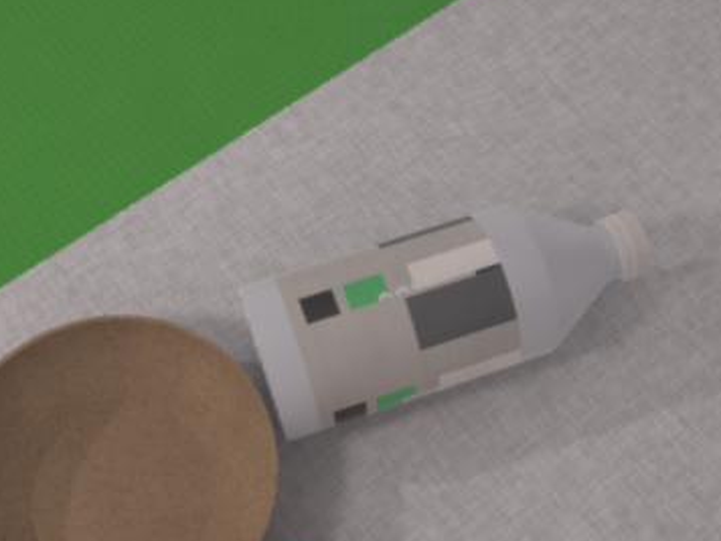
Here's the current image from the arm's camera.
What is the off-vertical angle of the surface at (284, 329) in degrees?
88 deg

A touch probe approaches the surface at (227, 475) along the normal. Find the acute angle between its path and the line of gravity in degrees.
38 deg

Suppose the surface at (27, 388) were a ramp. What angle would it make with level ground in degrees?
51 deg

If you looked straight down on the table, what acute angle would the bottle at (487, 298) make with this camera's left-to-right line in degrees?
19 deg

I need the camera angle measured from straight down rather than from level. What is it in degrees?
25 deg

